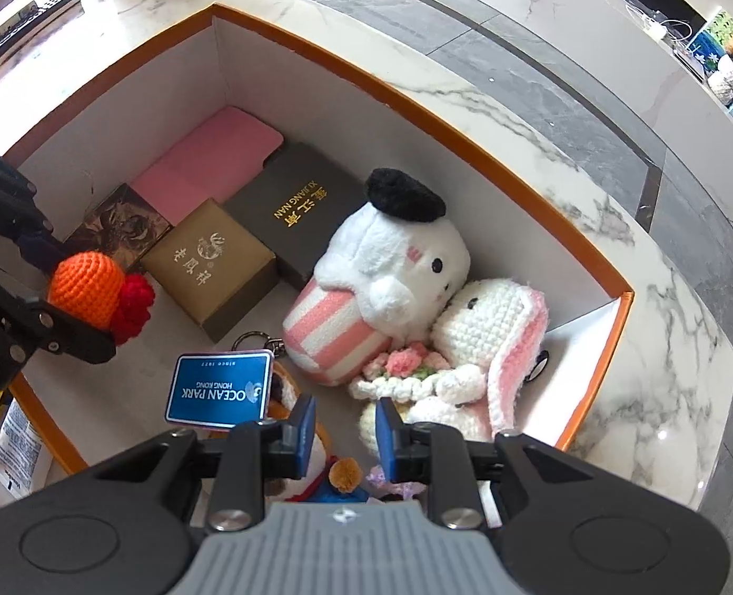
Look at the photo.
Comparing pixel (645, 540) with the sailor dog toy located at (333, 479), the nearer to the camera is pixel (645, 540).
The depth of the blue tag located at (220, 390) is 6.9 inches.
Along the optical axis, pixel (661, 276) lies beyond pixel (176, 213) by 3.5 inches.
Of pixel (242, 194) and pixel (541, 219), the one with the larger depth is pixel (242, 194).
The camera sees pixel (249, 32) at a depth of 7.5 inches.
